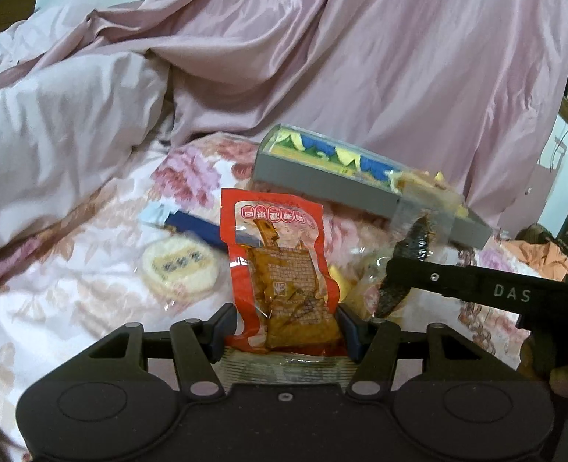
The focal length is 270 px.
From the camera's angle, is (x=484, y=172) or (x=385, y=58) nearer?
(x=385, y=58)

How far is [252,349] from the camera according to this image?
0.121 metres

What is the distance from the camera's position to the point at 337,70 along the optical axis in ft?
1.856

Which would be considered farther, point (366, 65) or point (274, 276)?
point (366, 65)

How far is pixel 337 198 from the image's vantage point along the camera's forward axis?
1.021 feet

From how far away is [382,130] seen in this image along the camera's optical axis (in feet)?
1.920

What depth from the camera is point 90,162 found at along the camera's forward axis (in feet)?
0.839

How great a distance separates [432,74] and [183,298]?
658 millimetres

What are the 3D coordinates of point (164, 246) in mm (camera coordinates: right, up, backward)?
(-113, -13, -242)

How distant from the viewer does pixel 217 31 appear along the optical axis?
0.427 meters

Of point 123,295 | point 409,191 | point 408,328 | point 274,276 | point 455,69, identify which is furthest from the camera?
point 455,69

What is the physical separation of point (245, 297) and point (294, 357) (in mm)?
38

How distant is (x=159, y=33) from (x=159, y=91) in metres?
0.205

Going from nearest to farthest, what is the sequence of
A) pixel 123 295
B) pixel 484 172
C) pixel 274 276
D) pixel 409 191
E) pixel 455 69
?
pixel 274 276, pixel 123 295, pixel 409 191, pixel 455 69, pixel 484 172

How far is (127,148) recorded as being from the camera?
33.9cm

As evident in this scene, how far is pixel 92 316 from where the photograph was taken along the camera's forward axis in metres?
0.168

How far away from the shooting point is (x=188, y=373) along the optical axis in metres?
0.062

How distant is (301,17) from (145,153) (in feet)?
1.299

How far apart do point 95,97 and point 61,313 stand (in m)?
0.237

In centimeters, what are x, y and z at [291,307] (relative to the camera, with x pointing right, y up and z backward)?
(0.4, -3.8, -13.1)

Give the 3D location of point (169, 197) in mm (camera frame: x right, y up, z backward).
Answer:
(-145, 44, -327)

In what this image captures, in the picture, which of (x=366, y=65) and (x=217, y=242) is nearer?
(x=217, y=242)

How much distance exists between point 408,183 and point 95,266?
40.8cm
